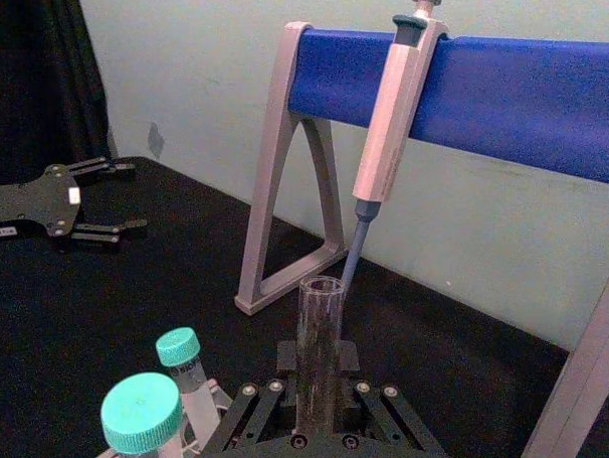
depth from camera for the spot at pixel x=396, y=19
Round it.
23 cm
Which is farther out, the spot at pixel x=531, y=219 or the spot at pixel x=174, y=55?
the spot at pixel x=174, y=55
Please estimate how far the spot at pixel x=488, y=224 lies from the spot at pixel x=396, y=19. Round it.
24 cm
Give me the range from the camera to the spot at pixel x=189, y=199. Round it.
66 cm
What's nearer the camera in this picture, the spot at pixel x=22, y=405 or the spot at pixel x=488, y=224?
the spot at pixel x=22, y=405
How far into the scene is the spot at pixel x=200, y=296, counting from the camera? Round it.
44 cm
